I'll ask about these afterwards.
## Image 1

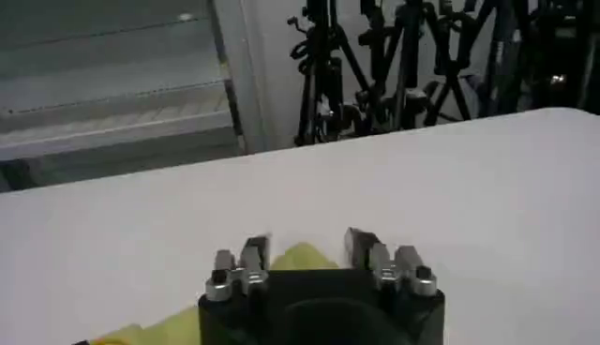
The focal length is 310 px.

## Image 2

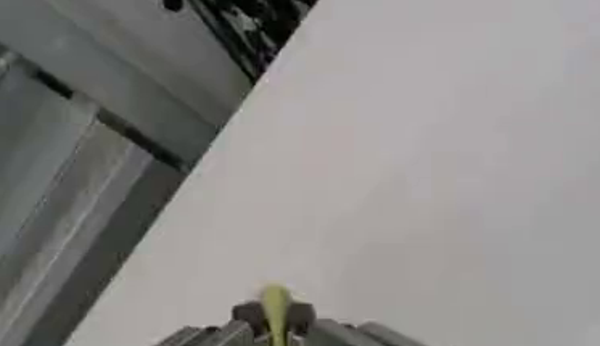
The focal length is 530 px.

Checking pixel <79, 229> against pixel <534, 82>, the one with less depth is pixel <534, 82>.
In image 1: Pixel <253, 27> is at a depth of 111.2 cm.
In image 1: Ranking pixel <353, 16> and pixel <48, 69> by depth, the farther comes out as pixel <353, 16>.
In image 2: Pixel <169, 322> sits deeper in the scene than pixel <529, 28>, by 9.9 cm.
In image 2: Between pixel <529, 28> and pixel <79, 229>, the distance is 76.5 cm.
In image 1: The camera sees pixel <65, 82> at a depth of 75.9 cm.
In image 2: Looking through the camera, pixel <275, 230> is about 29.0 cm away.
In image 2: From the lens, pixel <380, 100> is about 27.9 cm away.
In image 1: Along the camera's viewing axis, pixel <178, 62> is 77.7 cm out.
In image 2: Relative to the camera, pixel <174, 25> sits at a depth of 129.1 cm.
